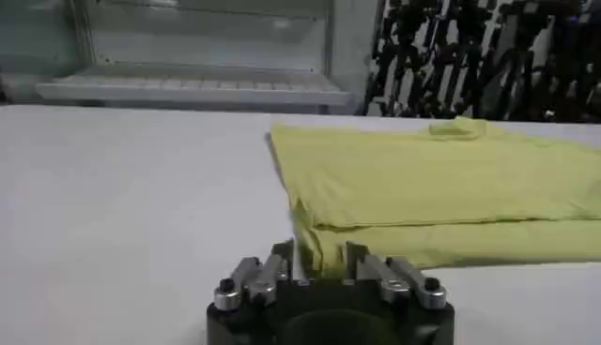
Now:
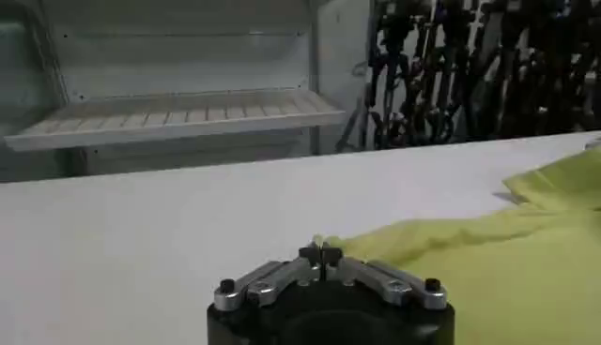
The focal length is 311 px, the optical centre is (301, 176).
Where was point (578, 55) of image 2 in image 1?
[592, 64]
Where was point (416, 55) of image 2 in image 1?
[424, 45]
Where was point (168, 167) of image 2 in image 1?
hidden
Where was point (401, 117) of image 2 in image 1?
[406, 107]
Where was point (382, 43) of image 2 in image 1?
[394, 33]
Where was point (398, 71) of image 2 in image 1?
[407, 61]
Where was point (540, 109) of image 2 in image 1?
[547, 112]
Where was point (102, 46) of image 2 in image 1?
[131, 14]
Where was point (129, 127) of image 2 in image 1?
[148, 86]
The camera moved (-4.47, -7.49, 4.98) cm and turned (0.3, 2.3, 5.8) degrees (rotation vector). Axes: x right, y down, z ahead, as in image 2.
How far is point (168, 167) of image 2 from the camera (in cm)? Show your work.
In image 1: hidden, so can't triangulate
Depth by eye ≈ 123.1 cm
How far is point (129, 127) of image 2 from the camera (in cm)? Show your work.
In image 1: (148, 86)
Lens distortion: small
Corrected for the turn = (148, 86) rotated by (-0.3, -2.3, -5.8) degrees = (124, 103)
Parallax in y = 103 − 127 = -24 px
Pixels from centre = 103 − 176 = -73 px
Depth = (focal length × move down − pixels from centre × move ahead) / parallax = (311 × (-7.49) − (-73) × 4.98) / (-24) = (-2329.39 − (-363.54)) / (-24) = -1965.85 / (-24) = 81.9 cm
